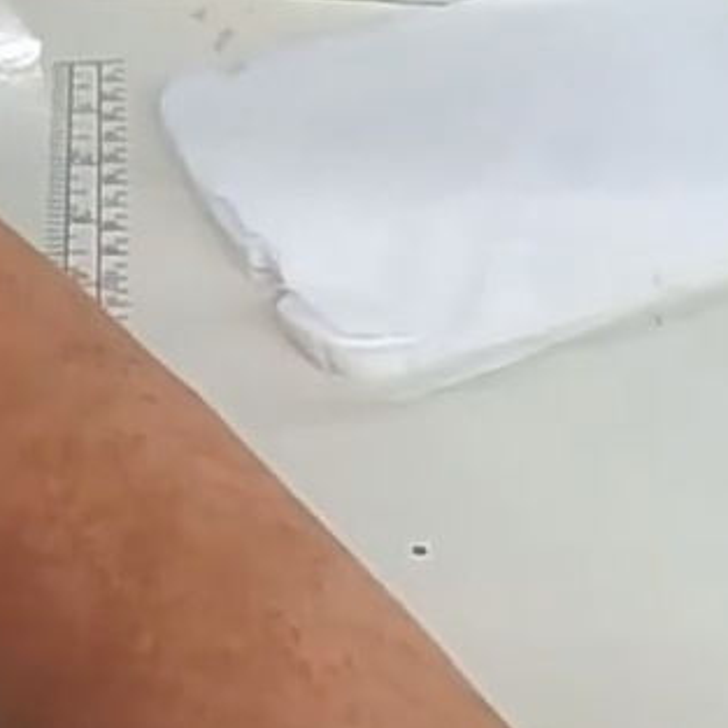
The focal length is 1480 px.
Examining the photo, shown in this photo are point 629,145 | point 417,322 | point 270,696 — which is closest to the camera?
point 270,696

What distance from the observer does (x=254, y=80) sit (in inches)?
17.58

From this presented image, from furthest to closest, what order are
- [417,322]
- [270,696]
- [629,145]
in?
[629,145] > [417,322] > [270,696]

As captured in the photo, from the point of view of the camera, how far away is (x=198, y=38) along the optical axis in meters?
0.478

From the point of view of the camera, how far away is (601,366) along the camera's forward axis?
0.383 meters

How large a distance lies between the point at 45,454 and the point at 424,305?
13.9 cm

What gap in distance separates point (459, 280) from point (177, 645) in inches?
6.28

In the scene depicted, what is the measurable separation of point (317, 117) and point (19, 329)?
168 millimetres

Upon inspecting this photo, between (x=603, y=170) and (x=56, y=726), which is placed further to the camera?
(x=603, y=170)

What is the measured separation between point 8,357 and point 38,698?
6.3cm

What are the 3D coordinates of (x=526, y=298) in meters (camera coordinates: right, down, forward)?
(0.042, -0.017, 0.393)

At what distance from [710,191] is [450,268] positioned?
8.4 cm

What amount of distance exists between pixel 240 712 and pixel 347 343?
139 millimetres

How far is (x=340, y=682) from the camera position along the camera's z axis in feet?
0.845

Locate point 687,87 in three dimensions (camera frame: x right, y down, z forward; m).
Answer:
(0.095, -0.082, 0.438)

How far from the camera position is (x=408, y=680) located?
0.864 ft

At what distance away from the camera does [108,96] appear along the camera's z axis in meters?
0.443

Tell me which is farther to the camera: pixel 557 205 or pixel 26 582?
pixel 557 205

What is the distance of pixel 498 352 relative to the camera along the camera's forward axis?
1.262 ft

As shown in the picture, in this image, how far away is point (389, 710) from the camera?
0.845 ft

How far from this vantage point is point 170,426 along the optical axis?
0.287 meters

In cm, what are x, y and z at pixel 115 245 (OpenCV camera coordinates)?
(-7.0, -3.3, 41.2)
